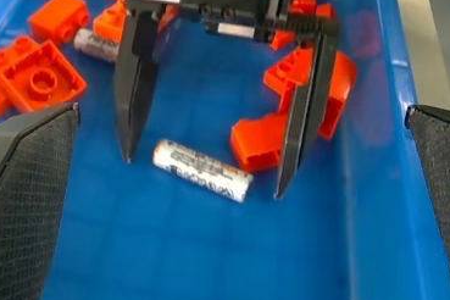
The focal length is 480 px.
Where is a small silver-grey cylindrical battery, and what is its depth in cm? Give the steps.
Location: (173, 157)
Edges: (155, 150), (246, 188)
Apparent span = √((246 - 155)² + (188 - 150)²) = 99 px
Physical span ≈ 4.3 cm
Distance = focal length · physical span / apparent span = 480 · 4.3 / 99 = 20.8 cm
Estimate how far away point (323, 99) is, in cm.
19.9
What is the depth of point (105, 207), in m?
0.204
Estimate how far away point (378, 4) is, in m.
0.225
